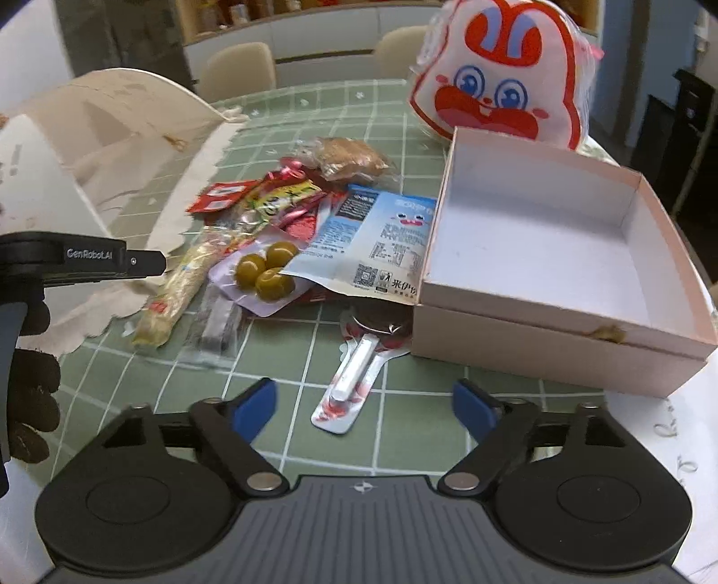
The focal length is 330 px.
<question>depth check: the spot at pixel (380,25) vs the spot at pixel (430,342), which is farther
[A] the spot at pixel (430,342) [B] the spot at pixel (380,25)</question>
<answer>[B]</answer>
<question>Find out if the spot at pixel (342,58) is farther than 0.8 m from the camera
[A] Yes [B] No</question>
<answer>[A]</answer>
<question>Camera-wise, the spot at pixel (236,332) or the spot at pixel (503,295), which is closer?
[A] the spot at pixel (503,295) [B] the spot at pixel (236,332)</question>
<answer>[A]</answer>
